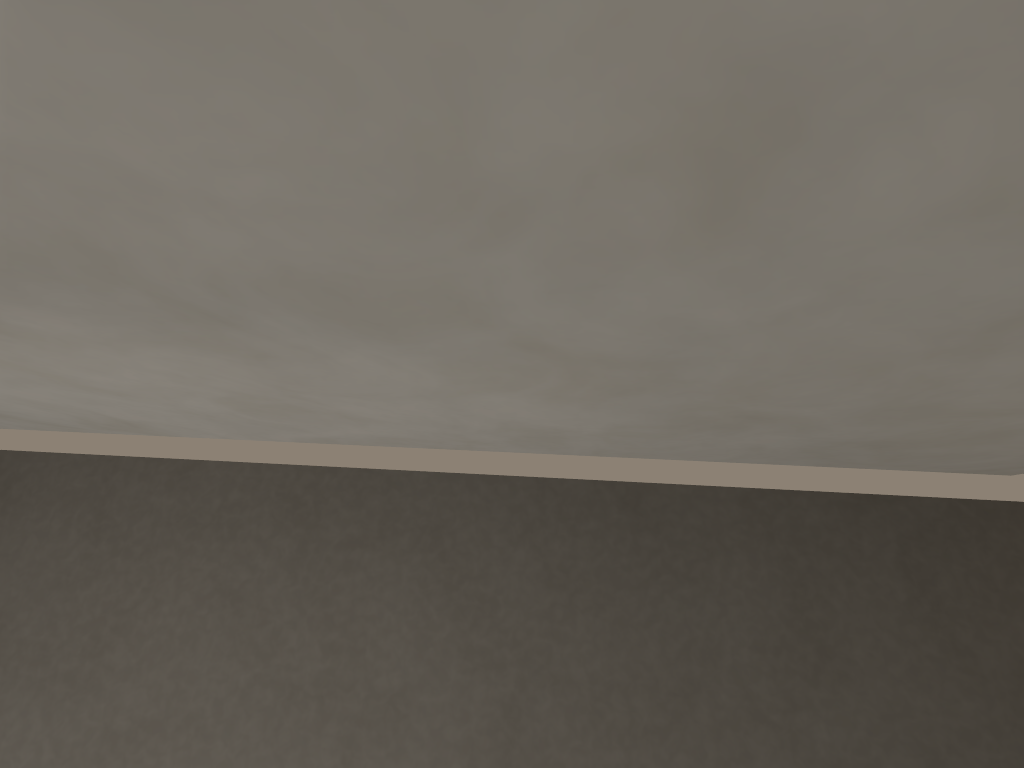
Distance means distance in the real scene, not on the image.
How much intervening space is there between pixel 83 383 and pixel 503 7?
5.580 feet

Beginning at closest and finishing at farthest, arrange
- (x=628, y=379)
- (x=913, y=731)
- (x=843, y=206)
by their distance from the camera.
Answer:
(x=843, y=206) < (x=628, y=379) < (x=913, y=731)

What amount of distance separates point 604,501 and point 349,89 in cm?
176.2

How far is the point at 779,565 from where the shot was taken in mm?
1809

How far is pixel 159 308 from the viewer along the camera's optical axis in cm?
90.3

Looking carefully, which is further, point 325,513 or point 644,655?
point 325,513

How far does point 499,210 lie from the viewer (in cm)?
58.3

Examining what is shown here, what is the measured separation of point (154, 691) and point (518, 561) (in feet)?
4.90

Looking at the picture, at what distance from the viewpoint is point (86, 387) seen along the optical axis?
1.47 meters

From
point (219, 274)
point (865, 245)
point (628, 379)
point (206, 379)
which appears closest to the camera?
point (865, 245)

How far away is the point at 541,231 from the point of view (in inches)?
24.26

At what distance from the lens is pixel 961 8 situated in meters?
0.35

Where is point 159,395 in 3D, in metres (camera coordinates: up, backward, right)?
(-0.037, -1.502, -1.130)

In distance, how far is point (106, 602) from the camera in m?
1.94

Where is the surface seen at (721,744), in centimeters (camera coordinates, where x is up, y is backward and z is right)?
(-125.6, -163.3, 73.0)

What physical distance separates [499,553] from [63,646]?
1804 millimetres

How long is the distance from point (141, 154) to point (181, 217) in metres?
0.11

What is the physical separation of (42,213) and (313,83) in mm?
509

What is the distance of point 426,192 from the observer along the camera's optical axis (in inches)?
22.09

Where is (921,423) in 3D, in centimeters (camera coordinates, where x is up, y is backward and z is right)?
(-10.9, -129.3, 113.0)

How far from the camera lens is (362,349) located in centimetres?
103.6

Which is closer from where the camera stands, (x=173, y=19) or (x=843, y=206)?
(x=173, y=19)

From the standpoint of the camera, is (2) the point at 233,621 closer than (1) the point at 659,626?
No
